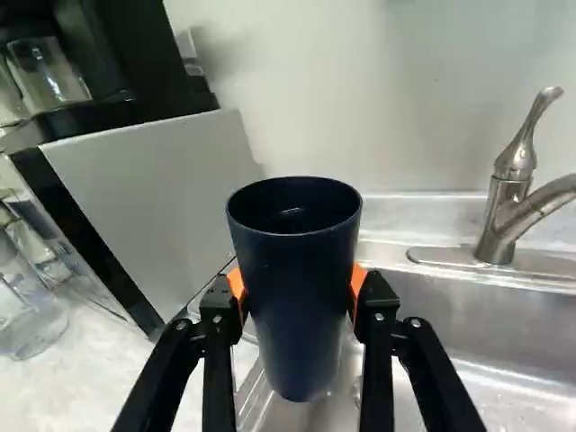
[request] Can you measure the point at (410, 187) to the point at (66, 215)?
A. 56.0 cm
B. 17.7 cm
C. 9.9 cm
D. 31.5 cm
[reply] A
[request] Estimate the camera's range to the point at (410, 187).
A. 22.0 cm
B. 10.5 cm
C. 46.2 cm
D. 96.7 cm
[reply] C
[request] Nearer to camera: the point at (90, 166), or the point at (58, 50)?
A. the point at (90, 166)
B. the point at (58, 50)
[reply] A
